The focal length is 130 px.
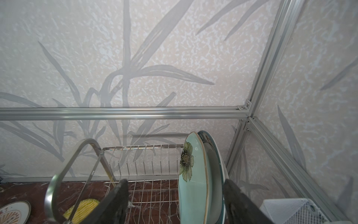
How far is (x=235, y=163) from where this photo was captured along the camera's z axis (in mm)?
590

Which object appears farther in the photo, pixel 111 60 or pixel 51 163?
pixel 51 163

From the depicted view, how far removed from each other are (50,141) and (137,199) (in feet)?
1.484

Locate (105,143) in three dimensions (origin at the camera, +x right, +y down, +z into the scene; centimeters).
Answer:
(-30.6, 12.5, 56.3)

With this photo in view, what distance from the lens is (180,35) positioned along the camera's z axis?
0.345 metres

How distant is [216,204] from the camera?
0.648 ft

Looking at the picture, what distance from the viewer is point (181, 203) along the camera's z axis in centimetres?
31.4

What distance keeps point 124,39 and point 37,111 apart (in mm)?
399

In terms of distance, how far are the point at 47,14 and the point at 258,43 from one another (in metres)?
0.557

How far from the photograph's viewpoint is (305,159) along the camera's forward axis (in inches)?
11.25

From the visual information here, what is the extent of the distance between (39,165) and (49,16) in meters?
0.676

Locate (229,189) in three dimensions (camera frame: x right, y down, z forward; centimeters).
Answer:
(3.4, 4.4, 7.8)

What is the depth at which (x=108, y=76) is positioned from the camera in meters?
0.403

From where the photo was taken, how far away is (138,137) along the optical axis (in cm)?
54.8

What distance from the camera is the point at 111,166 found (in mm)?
645

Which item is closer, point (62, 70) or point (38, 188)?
point (62, 70)

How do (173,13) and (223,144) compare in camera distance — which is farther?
(223,144)

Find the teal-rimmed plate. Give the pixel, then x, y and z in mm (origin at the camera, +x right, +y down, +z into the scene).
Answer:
(215,174), at (69, 97, 213)
